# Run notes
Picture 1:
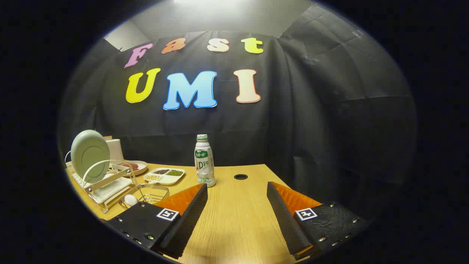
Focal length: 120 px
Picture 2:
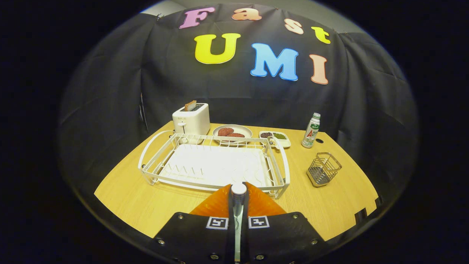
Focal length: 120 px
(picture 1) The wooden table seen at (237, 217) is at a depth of 188mm.
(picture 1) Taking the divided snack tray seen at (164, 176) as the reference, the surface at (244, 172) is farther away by 97mm.
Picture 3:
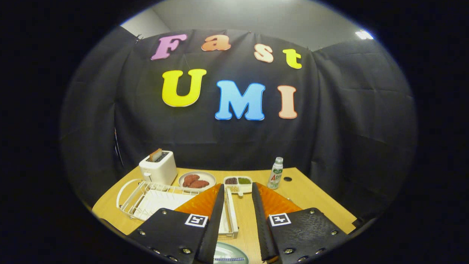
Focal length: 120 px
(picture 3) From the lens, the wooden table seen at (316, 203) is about 366mm away.
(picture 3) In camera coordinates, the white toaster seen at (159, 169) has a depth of 431mm.
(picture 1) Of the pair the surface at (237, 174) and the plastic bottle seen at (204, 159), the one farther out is the surface at (237, 174).
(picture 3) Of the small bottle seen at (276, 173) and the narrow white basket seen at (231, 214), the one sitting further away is the small bottle.
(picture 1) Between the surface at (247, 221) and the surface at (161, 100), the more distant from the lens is the surface at (161, 100).
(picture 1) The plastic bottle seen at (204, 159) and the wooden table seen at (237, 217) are 221mm apart.
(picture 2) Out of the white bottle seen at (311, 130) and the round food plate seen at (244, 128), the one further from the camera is the round food plate.
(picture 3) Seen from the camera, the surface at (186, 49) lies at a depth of 691mm.
